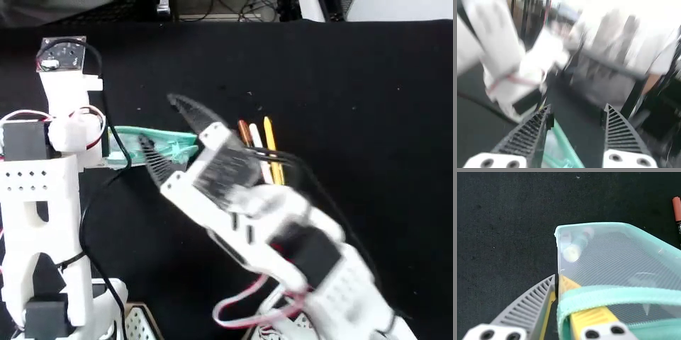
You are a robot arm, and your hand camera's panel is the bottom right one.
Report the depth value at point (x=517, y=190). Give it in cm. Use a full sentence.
Relative to the camera, point (x=517, y=190) sits at a depth of 27.5 centimetres.
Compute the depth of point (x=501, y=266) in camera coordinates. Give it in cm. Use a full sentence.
In camera coordinates, point (x=501, y=266) has a depth of 27.7 centimetres.
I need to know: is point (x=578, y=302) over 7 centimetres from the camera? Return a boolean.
true
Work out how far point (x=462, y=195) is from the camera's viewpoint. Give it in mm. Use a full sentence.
The estimated depth of point (x=462, y=195) from the camera is 275 millimetres.
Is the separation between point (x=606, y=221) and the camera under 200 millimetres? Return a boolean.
false
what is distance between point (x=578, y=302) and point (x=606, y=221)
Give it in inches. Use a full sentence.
The vector from point (x=578, y=302) to point (x=606, y=221) has a length of 8.5 inches.
